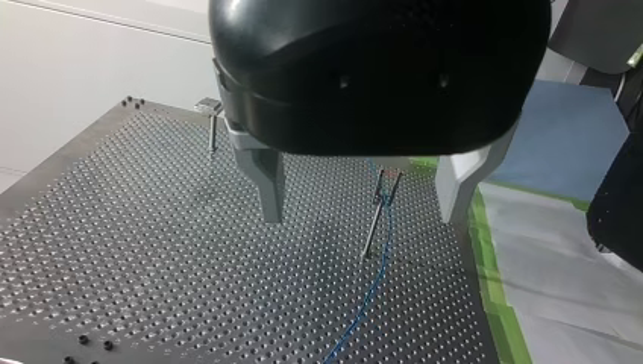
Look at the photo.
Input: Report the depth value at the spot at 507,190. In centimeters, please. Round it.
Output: 109
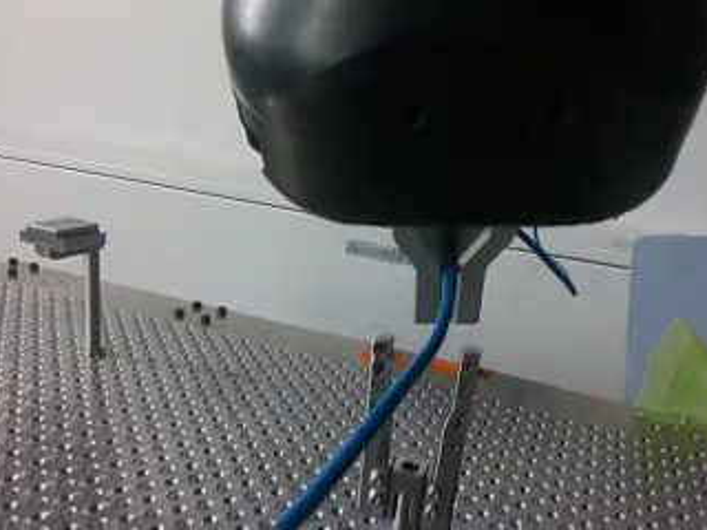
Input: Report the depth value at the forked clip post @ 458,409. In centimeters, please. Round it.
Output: 21
